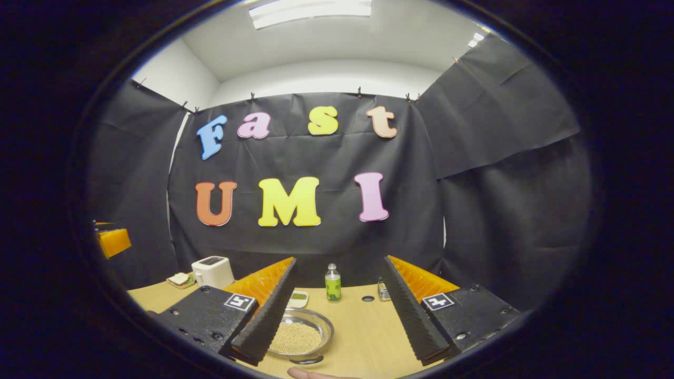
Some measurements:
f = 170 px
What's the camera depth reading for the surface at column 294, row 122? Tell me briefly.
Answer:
Close to 101.7 cm.
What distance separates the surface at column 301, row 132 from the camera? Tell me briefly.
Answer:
It's about 101.1 cm away.
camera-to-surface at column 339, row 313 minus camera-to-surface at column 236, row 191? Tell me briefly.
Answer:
Depth difference is -38.9 cm.
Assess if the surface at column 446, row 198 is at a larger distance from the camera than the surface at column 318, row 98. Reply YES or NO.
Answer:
NO
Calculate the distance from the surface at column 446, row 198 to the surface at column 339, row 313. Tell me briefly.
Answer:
They're about 85.3 cm apart.
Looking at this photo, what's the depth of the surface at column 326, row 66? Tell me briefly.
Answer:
It's 148.1 cm away.
